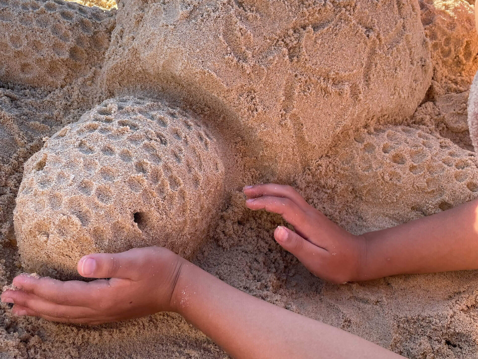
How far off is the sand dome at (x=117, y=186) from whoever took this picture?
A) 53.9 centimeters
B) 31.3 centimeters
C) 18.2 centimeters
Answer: A
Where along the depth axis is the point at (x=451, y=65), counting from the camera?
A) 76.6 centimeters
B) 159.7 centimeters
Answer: A
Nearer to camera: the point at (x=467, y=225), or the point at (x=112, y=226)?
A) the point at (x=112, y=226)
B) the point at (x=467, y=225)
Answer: A
